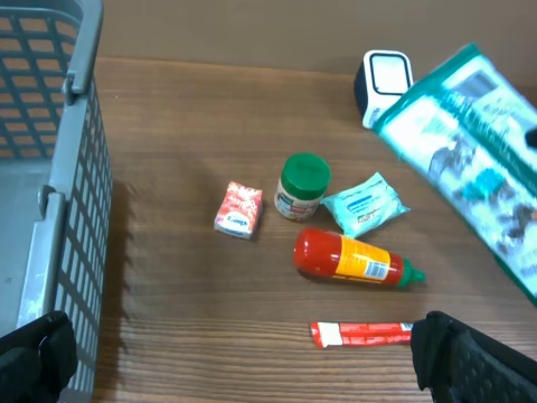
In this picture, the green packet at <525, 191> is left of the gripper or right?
right
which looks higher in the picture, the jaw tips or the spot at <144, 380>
the jaw tips
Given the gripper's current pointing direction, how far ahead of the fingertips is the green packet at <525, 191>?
approx. 10in
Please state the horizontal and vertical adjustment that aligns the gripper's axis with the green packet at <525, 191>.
11in right, 3in down
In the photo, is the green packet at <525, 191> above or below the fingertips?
above
